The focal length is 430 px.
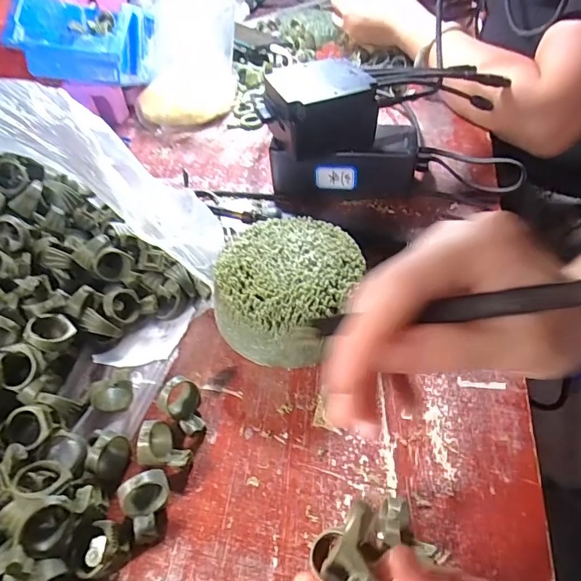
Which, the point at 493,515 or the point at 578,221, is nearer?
the point at 493,515

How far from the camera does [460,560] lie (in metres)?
0.21

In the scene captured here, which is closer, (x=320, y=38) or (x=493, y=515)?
(x=493, y=515)

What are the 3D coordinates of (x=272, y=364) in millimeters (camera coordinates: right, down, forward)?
(-12, 49, 286)

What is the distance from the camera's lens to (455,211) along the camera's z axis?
0.39 meters

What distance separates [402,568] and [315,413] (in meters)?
0.14

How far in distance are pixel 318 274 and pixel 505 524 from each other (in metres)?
0.17

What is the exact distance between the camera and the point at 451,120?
48.7cm

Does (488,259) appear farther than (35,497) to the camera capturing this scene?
No

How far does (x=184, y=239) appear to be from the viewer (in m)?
0.29

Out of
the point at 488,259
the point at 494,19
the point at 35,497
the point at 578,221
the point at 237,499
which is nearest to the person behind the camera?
the point at 488,259

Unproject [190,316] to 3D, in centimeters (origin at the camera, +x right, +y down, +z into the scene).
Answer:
(-7.5, 2.0, 32.3)

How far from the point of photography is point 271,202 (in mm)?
411

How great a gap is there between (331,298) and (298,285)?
0.02 metres

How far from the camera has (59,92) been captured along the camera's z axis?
247 millimetres

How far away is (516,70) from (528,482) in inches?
15.76

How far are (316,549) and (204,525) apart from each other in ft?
0.20

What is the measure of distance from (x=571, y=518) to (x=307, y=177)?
1.194 ft

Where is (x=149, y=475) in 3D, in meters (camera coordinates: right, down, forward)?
(-0.073, 0.095, 0.222)

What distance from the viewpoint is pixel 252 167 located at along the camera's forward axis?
45.9 centimetres

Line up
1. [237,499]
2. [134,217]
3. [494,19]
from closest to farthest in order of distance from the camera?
[237,499] → [134,217] → [494,19]

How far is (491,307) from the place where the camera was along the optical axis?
0.15 meters

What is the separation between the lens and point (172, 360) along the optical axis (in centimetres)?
29.8
